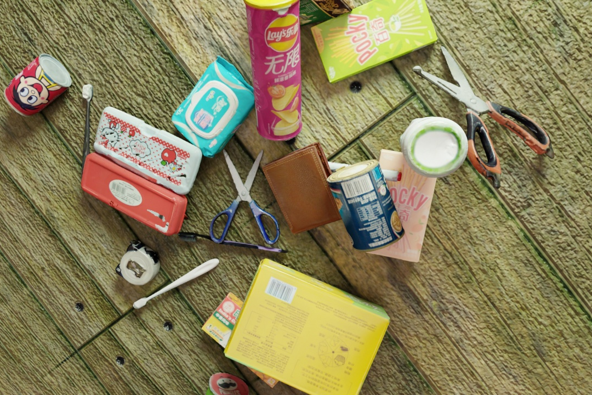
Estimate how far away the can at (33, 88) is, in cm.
83.9
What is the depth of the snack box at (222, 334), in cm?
84.4
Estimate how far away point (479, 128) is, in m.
0.66
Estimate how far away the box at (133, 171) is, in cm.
81.5
